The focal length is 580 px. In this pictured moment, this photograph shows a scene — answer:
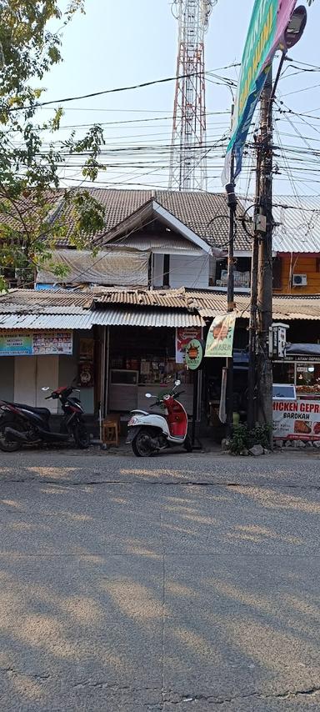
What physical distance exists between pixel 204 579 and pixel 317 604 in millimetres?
887

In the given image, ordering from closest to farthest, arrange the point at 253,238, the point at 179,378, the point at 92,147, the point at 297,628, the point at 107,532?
1. the point at 297,628
2. the point at 107,532
3. the point at 92,147
4. the point at 253,238
5. the point at 179,378

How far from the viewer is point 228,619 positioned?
385 cm

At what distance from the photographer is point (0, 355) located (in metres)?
12.2

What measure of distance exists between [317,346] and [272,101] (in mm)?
4978

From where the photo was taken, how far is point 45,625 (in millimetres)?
3760

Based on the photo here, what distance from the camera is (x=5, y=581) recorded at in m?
4.48

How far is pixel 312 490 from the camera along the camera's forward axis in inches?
313

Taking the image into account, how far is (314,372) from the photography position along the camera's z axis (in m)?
12.8

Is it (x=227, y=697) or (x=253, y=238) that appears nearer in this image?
(x=227, y=697)

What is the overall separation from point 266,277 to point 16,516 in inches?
270

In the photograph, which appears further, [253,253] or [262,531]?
[253,253]

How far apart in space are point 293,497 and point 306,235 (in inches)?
573

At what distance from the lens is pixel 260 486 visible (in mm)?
8102

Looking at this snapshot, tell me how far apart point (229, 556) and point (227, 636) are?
154 centimetres

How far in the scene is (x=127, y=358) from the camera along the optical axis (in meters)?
14.0

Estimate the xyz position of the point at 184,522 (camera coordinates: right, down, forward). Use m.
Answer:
(0.27, 1.80, 6.28)

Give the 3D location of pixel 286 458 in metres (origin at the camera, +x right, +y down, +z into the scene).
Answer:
(2.32, 1.88, 10.70)

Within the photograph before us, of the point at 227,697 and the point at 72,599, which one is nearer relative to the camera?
the point at 227,697

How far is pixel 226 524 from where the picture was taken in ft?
20.3

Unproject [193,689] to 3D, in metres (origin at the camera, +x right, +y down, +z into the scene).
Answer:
(0.18, 1.76, 3.06)

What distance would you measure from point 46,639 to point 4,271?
11418 millimetres

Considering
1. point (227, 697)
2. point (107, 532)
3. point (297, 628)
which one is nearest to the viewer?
point (227, 697)
